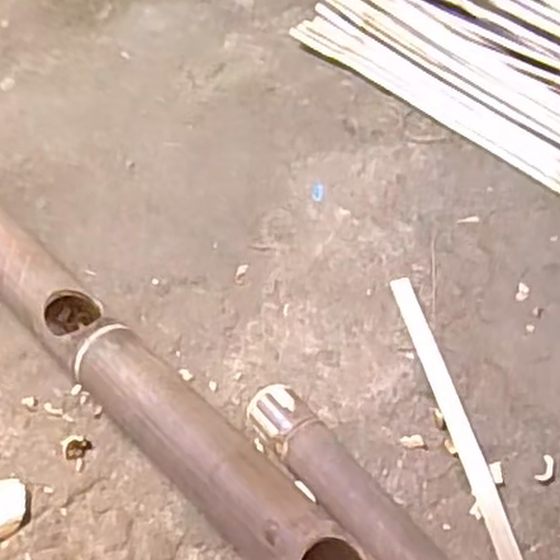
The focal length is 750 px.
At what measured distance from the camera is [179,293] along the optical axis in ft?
3.12

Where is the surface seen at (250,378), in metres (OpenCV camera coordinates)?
(-0.033, 0.112, 0.854)

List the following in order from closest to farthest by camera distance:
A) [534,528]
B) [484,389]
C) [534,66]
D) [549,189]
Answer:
[534,528] < [484,389] < [549,189] < [534,66]

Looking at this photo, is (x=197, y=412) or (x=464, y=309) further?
(x=464, y=309)

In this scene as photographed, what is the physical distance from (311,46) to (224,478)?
31.41 inches

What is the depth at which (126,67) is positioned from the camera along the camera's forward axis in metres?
1.28

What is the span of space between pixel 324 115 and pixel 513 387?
0.52 metres

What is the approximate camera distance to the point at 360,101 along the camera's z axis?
1.14 m

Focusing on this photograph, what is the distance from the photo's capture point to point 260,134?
112.3 cm

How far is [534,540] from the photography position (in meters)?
0.68

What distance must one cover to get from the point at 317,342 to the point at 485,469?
0.24 meters

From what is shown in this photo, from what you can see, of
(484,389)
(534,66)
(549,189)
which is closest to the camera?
(484,389)

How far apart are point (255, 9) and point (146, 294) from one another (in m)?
0.60

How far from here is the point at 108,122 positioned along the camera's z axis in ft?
3.88

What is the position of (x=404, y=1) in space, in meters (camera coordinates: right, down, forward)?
(0.196, -0.421, 1.215)

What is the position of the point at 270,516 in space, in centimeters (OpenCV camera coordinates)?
(-0.9, 20.2, 62.6)

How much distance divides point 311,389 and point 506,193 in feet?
1.26

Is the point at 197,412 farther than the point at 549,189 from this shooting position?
No

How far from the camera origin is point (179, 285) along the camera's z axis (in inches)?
37.71

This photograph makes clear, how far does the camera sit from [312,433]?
729 mm

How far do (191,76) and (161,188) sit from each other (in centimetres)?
24.7

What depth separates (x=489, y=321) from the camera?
2.798 feet
